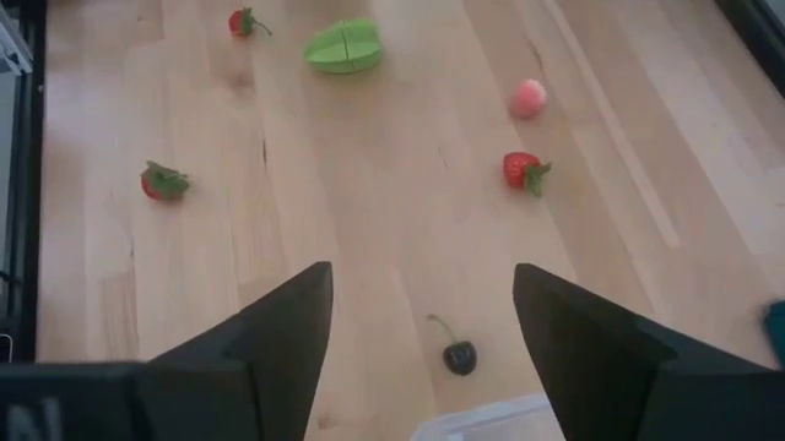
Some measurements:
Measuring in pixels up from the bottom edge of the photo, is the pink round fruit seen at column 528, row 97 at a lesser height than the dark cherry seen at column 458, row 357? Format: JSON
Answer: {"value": "no"}
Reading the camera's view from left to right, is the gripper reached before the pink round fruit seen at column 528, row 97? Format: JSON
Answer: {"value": "yes"}
